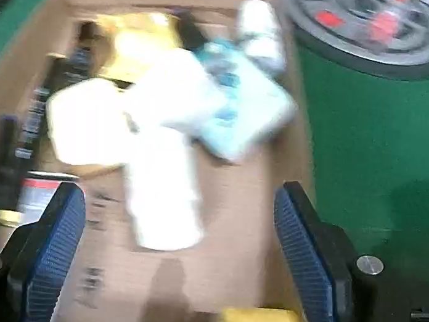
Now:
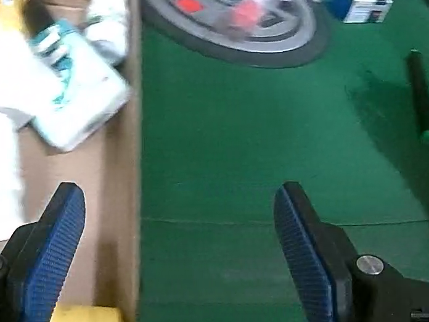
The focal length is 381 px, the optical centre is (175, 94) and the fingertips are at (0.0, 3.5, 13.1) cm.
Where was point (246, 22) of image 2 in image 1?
[382, 35]
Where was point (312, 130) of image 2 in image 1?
out of view
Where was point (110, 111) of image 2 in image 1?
[277, 125]
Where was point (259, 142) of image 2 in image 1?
[409, 152]
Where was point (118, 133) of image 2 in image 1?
[279, 146]
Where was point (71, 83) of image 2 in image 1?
[237, 99]
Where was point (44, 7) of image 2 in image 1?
[194, 25]
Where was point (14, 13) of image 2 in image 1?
[169, 31]
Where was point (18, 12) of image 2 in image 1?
[173, 31]
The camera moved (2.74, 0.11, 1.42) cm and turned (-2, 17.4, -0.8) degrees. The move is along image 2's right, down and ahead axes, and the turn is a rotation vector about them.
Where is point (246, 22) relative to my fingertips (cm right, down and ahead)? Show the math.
Match in image 1: (382, 35)
Lens distortion: too large to triangulate
Depth by eye ~ 33.7 cm
Right of the camera ~ 6.4 cm
Down from the camera ~ -6.5 cm
From the fingertips = (right, down, depth) - fingertips = (6.4, -6.5, 33.7) - (0.0, 3.5, 13.1) = (6.4, -10.0, 20.6) cm
Would the fingertips close on that exact spot? no
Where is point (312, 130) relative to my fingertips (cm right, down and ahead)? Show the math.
Match in image 1: out of view, so can't triangulate
Depth by eye ~ 27.4 cm
Right of the camera ~ 10.4 cm
Down from the camera ~ 2.7 cm
From the fingertips = (right, down, depth) - fingertips = (10.4, 2.7, 27.4) - (0.0, 3.5, 13.1) = (10.4, -0.8, 14.3) cm
Would the fingertips close on that exact spot? no
